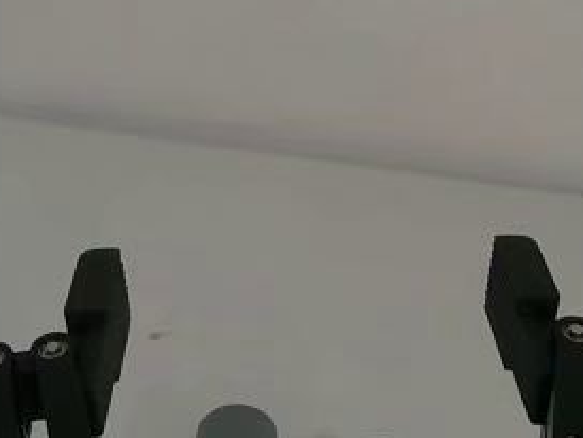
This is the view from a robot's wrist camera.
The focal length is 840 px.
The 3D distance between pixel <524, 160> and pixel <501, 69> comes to 0.059m.
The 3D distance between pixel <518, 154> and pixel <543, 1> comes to 0.092m.
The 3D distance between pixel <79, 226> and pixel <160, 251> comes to 0.049m.
